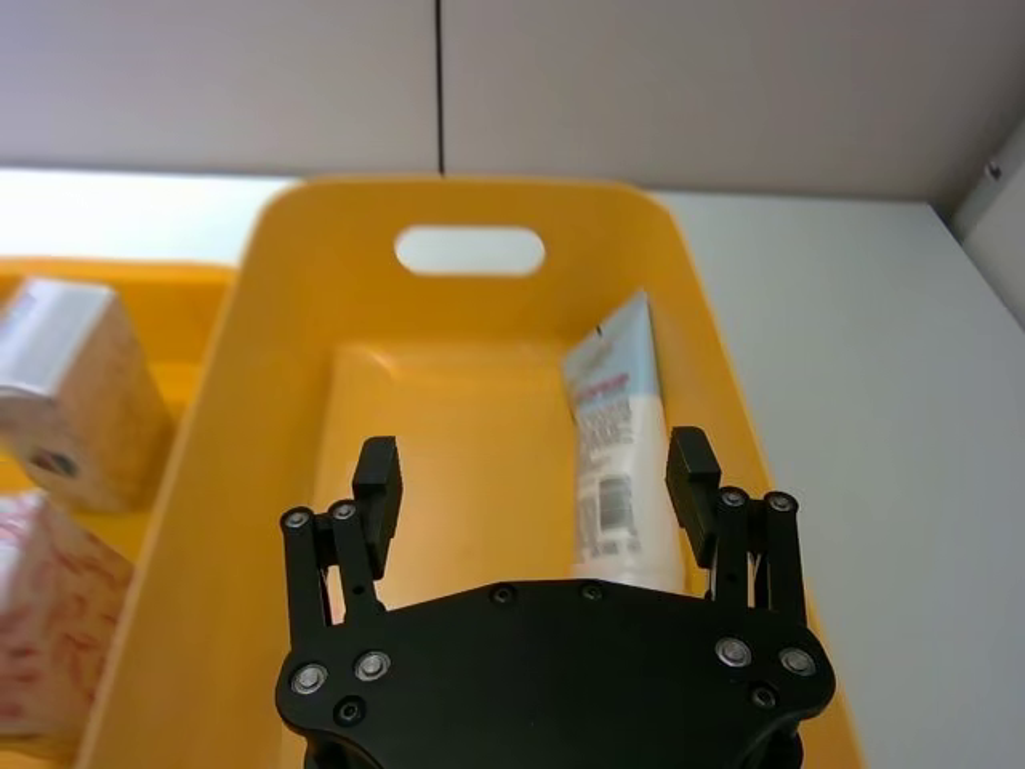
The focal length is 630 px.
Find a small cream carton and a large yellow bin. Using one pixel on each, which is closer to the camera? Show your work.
Small cream carton: at (84, 412), depth ≈ 25.3 cm
Large yellow bin: at (343, 348), depth ≈ 37.5 cm
Comparison: 25.3 < 37.5
Closer: small cream carton
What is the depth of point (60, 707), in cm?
20.6
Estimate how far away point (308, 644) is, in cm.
11.2
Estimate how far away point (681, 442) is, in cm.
16.9
